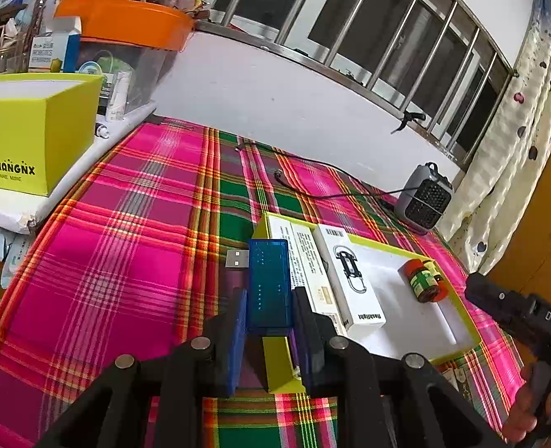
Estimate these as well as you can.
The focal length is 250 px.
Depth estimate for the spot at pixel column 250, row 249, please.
about 13.9 cm
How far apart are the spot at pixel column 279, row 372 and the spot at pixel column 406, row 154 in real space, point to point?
about 79.9 cm
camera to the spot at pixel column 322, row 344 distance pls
about 7.8 cm
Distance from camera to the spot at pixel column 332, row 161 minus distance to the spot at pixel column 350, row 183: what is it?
about 15.8 cm
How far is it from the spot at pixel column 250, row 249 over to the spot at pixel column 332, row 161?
about 62.9 cm
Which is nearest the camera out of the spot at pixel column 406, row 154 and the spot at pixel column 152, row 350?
the spot at pixel column 152, row 350
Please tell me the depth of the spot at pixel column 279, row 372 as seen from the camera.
about 12.9 cm
